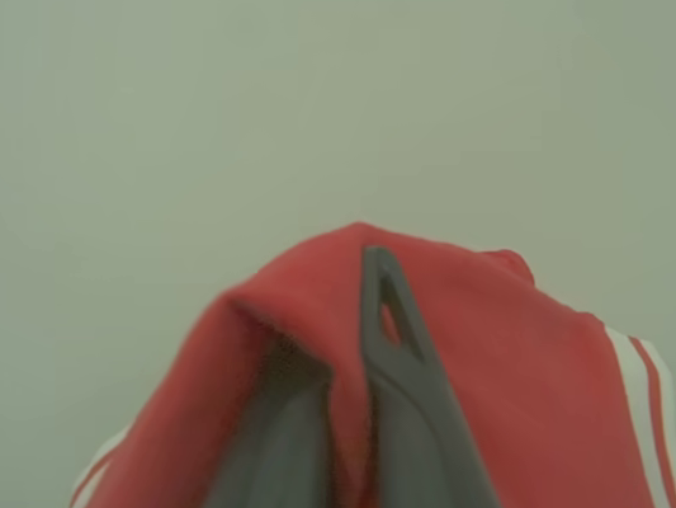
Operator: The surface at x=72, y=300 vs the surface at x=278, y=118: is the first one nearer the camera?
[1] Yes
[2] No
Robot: 2
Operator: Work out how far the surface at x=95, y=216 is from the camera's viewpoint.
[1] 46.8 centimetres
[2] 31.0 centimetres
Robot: 1
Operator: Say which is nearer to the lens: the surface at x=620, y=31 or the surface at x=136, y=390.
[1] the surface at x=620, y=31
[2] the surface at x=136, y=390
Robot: 1
